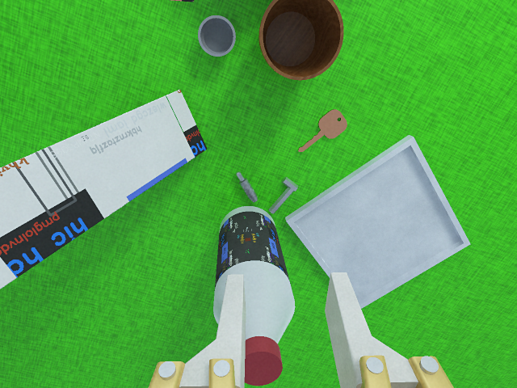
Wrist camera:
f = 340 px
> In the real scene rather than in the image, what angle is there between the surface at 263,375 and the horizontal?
0°.
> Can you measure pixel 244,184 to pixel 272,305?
0.150 m.
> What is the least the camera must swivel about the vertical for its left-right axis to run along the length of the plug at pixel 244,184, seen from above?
60°.
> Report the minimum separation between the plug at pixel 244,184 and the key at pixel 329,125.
0.063 m.
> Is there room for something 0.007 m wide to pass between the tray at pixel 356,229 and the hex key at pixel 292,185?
Yes.
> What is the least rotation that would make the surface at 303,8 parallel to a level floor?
78°.
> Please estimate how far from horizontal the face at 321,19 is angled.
81°.
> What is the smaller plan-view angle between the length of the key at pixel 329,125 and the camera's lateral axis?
39°.
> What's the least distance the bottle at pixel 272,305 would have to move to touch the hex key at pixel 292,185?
0.004 m.
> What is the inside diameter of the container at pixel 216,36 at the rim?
0.029 m.
